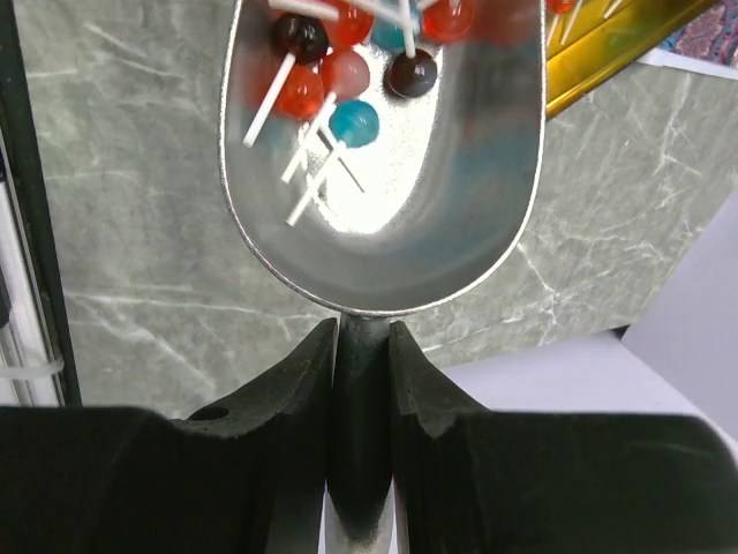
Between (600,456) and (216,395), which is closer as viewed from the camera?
(600,456)

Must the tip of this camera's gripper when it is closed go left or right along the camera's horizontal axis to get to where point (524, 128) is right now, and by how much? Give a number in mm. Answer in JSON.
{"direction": "right", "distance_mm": 41}

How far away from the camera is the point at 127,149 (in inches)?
8.76

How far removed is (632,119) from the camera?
38.8 cm

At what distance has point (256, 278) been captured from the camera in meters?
0.307

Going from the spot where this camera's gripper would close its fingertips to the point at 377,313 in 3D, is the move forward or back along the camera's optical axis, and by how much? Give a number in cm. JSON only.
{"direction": "back", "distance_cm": 4.1}

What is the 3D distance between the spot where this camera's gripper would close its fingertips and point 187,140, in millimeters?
153

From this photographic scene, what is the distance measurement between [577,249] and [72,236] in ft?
1.444

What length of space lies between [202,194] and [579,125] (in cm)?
29.2

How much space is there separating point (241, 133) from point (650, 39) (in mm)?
285

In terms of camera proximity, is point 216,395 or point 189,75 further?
point 216,395

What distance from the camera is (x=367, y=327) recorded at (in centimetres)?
11.1

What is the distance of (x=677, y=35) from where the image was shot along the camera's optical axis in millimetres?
349

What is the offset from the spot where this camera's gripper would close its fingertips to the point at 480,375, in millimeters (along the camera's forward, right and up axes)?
(409, 132, -106)

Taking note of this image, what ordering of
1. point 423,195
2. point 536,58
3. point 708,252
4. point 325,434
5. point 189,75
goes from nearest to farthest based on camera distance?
point 325,434, point 536,58, point 423,195, point 189,75, point 708,252

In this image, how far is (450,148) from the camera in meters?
0.131

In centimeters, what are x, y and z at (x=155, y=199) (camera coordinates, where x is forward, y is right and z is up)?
(24.3, -12.0, 4.1)

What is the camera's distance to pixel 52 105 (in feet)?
0.651

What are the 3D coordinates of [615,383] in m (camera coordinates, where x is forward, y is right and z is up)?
(0.623, 0.330, -0.152)

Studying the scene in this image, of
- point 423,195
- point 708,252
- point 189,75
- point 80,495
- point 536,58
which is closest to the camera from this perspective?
point 80,495

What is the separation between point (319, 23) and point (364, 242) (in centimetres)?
5.8

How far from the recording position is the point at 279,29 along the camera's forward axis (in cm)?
11.2

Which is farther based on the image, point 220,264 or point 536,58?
point 220,264

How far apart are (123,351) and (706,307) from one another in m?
0.688

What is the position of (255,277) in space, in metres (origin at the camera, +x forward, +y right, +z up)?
(0.305, -0.083, -0.002)

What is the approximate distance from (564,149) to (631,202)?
150 millimetres

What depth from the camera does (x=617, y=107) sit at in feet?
1.214
